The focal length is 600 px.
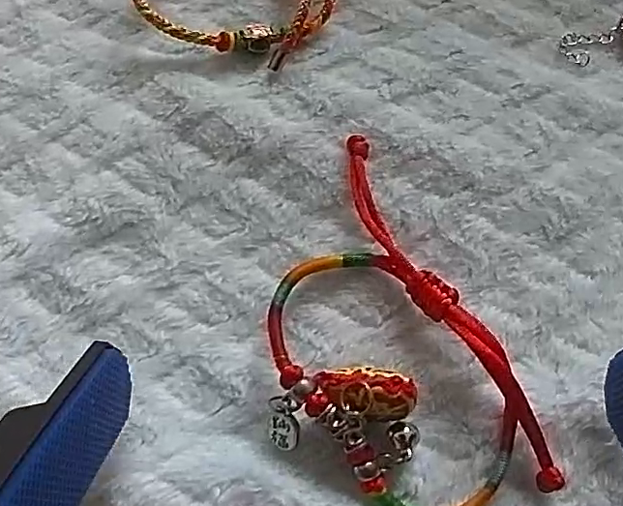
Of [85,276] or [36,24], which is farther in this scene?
[36,24]

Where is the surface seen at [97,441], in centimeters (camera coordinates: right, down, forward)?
(-4.1, 3.7, 10.5)

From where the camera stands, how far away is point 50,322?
0.446ft

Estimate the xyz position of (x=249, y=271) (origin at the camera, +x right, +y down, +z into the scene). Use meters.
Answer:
(-0.015, 0.004, 0.141)

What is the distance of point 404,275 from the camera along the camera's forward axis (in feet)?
0.448

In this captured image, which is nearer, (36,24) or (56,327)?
(56,327)

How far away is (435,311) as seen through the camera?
131 millimetres

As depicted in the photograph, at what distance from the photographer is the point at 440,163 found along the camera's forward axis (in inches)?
5.88

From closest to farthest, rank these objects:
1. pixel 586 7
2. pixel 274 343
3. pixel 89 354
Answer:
pixel 89 354
pixel 274 343
pixel 586 7

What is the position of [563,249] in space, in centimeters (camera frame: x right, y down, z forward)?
(6.4, 0.0, 14.1)

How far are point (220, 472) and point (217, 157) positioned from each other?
7.8 cm

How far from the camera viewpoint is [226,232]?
0.144m

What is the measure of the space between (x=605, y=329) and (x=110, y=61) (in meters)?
0.155

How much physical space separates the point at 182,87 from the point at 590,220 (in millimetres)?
116

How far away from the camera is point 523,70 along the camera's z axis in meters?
0.160

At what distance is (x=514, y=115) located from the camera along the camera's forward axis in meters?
0.154

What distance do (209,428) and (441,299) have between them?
6.0cm

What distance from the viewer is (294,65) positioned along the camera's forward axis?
0.161m

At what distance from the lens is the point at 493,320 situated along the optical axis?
5.35 inches

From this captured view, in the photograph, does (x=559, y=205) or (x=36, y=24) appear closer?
(x=559, y=205)

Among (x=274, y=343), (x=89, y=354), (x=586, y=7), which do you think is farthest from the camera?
(x=586, y=7)

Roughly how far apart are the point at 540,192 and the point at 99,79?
12.7cm

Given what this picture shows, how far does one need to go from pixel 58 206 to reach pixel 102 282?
0.083 ft
